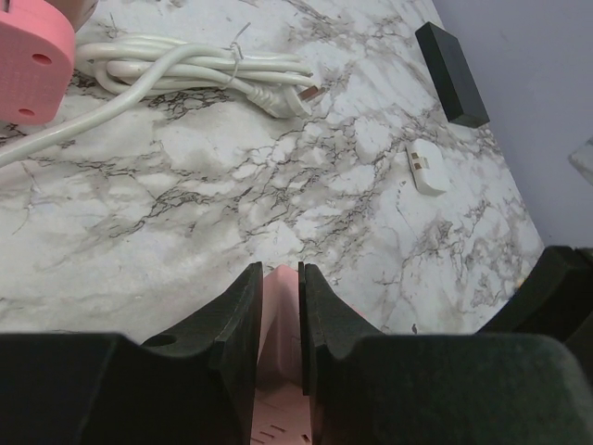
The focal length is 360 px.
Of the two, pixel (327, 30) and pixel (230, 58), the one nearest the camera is pixel (230, 58).
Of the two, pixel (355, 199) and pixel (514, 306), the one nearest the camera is pixel (514, 306).
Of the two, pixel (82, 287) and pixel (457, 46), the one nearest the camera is pixel (82, 287).
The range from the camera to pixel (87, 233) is 7.4in.
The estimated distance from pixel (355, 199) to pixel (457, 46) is 17.1in.
